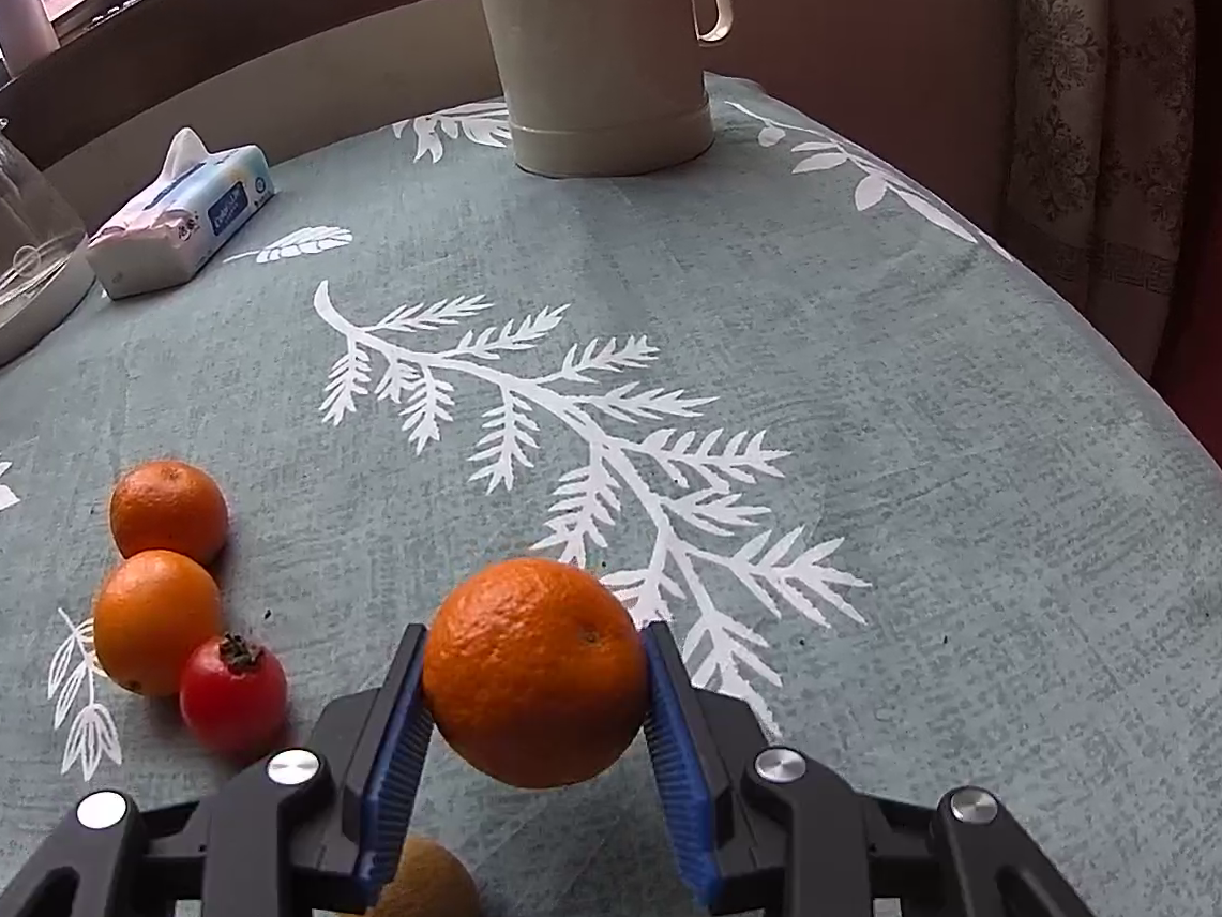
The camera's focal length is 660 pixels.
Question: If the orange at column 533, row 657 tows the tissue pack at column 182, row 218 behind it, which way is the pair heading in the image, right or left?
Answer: right

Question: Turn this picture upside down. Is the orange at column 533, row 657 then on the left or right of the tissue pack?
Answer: left

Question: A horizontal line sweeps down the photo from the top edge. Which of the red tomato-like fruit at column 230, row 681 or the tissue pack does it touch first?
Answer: the tissue pack

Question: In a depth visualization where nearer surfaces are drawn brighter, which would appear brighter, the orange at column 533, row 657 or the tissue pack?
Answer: the orange

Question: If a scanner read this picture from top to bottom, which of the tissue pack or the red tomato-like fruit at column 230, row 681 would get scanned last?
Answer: the red tomato-like fruit

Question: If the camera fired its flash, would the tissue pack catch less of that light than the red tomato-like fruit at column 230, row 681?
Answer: yes

